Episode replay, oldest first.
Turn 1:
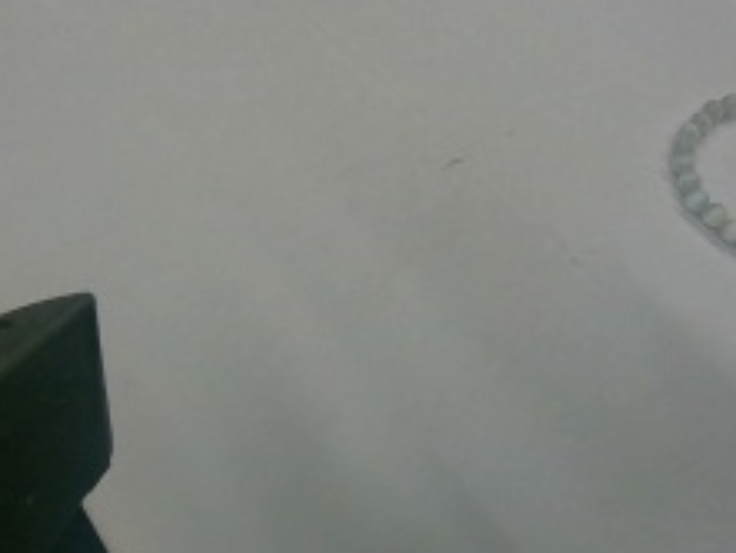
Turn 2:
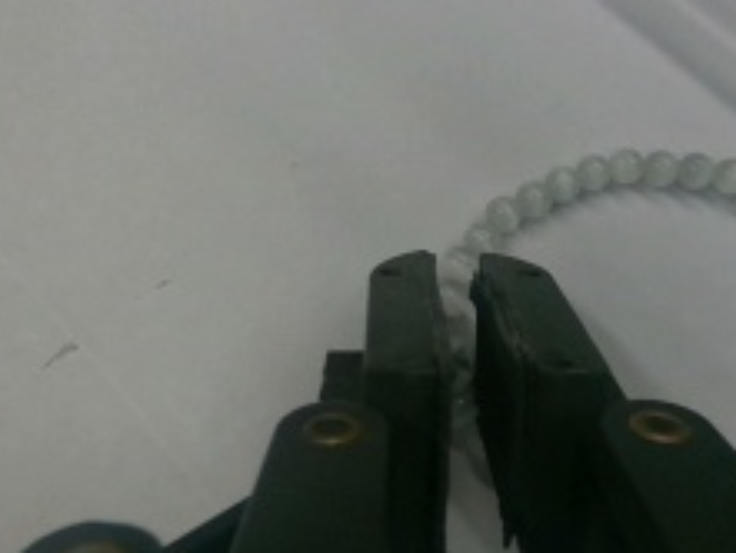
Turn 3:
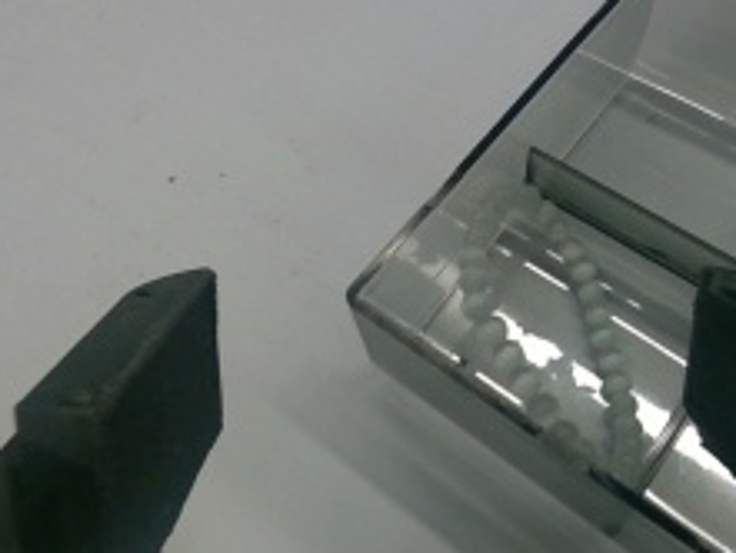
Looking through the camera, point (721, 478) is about fifteen centimetres away.
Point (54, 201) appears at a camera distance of twenty-one centimetres.
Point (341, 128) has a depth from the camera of twenty-one centimetres.
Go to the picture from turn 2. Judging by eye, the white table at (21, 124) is thirteen centimetres from the camera.
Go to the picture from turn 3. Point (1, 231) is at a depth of twenty-one centimetres.
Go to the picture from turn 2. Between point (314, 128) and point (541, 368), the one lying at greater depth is point (314, 128).
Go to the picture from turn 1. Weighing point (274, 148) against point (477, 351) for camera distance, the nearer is point (477, 351).
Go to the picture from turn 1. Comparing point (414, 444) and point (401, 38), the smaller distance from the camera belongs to point (414, 444).
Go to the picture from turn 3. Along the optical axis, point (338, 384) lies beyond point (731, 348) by nine centimetres.
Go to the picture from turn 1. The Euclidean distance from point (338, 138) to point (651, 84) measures nine centimetres.
